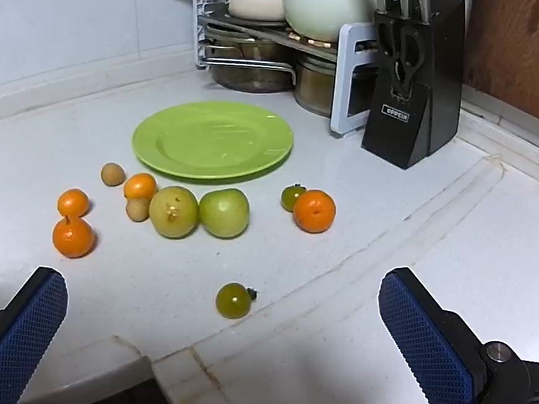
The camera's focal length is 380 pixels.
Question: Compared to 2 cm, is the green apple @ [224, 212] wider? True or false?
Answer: true

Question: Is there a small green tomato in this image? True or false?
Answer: true

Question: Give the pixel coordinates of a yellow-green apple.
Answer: [174, 212]

